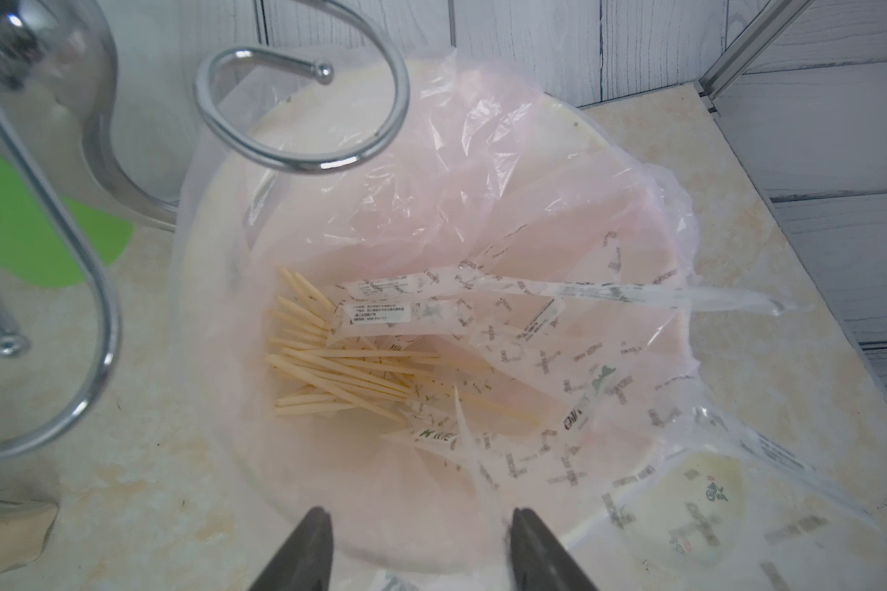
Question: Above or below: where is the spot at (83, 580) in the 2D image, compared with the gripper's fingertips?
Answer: Below

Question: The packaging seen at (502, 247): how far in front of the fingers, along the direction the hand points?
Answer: 5.0 inches

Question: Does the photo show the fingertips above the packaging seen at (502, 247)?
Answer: Nope

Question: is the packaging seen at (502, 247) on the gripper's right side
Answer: Yep

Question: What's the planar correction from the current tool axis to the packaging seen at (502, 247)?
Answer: 2.0 inches right and 1.4 inches up

